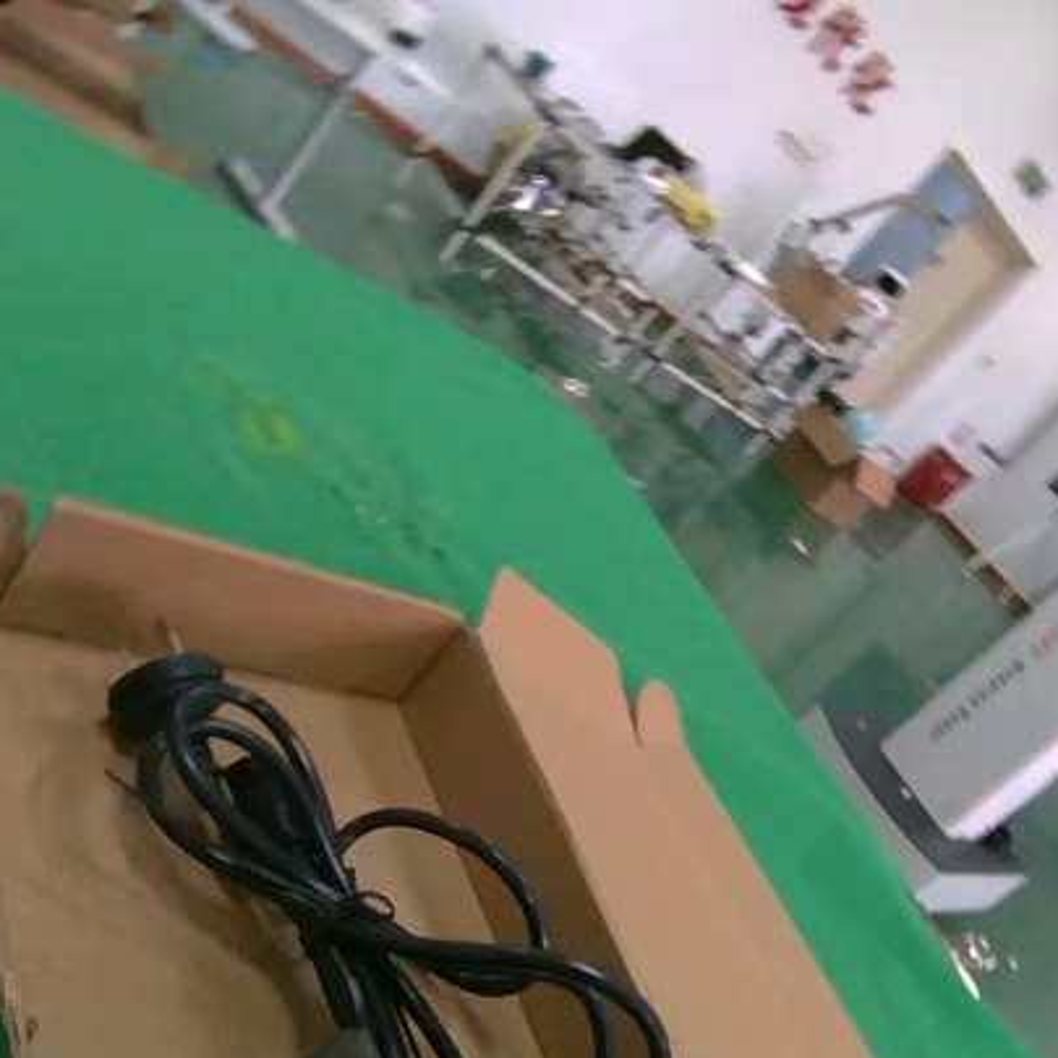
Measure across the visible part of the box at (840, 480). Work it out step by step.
Physical span ~ 56.7 cm
Opposite edges: (794, 434), (868, 508)
Span in pixels = sqrt((868 - 794)**2 + (508 - 434)**2) = 105 px
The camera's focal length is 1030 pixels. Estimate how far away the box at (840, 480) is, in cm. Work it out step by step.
Depth = focal length * physical span / span in pixels = 1030 * 56.7 / 105 = 556.2 cm
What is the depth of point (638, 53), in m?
4.846
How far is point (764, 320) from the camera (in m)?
5.376
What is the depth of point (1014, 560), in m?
6.571
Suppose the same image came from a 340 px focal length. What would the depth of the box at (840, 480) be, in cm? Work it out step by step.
Depth = focal length * physical span / span in pixels = 340 * 56.7 / 105 = 183.6 cm
